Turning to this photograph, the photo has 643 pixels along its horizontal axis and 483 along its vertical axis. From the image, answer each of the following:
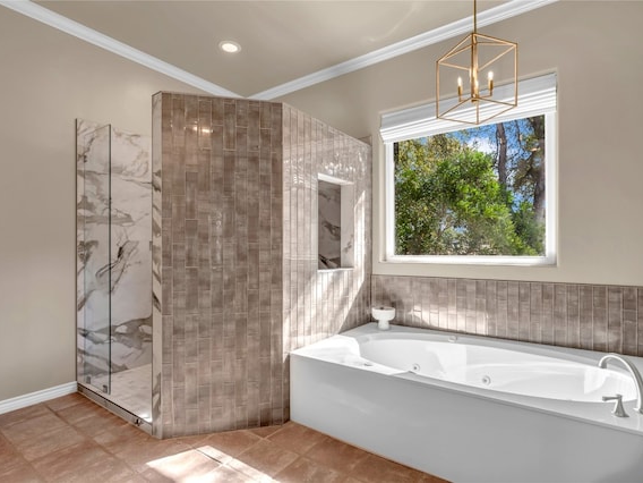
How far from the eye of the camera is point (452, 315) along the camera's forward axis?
8.59 ft

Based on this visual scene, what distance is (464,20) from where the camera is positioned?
2.49 metres

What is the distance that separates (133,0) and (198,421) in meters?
2.75

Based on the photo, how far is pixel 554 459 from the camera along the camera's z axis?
1388mm

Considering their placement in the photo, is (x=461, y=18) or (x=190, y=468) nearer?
(x=190, y=468)

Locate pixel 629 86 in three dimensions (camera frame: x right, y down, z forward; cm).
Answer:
(183, -92, 200)

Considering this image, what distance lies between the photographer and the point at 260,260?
215 cm

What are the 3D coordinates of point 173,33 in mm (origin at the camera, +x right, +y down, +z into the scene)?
(-1146, -1617, 2728)

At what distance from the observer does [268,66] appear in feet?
10.5

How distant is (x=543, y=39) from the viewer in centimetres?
226

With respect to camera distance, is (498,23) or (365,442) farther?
(498,23)

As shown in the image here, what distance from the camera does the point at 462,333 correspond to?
2573 millimetres

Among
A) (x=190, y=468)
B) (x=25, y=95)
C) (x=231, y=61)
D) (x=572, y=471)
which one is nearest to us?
(x=572, y=471)

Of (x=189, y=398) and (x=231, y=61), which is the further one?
(x=231, y=61)

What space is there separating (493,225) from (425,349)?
41.4 inches

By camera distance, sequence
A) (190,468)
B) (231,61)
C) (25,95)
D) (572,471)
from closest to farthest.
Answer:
(572,471), (190,468), (25,95), (231,61)

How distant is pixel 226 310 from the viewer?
6.88 ft

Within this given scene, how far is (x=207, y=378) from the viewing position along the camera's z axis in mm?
2058

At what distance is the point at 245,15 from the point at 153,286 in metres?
1.99

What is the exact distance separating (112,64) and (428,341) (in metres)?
3.31

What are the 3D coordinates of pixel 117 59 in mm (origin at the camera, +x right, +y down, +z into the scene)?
(-1676, -1494, 2893)

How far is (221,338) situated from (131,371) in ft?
4.50

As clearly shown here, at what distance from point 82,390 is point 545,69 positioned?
3.98 metres
